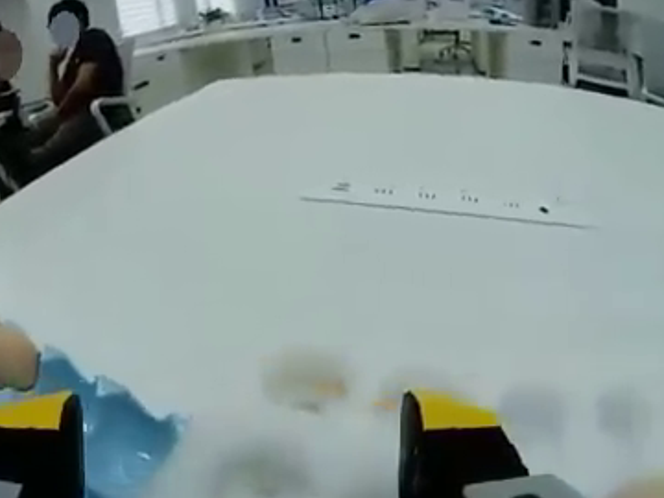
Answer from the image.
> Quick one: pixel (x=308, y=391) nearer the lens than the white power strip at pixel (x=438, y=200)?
Yes
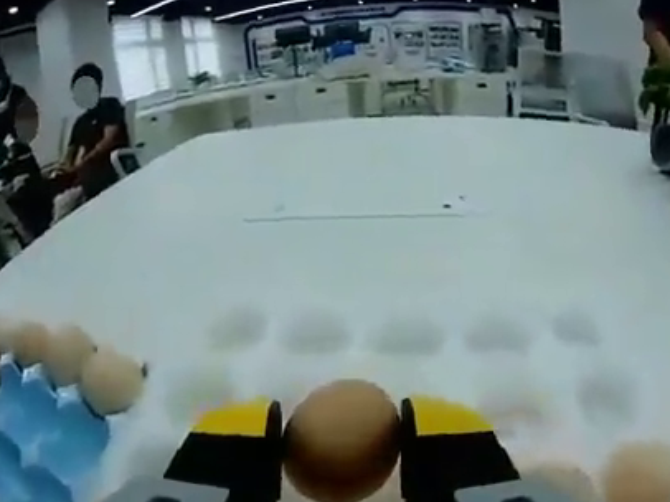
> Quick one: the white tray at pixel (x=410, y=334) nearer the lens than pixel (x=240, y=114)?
Yes
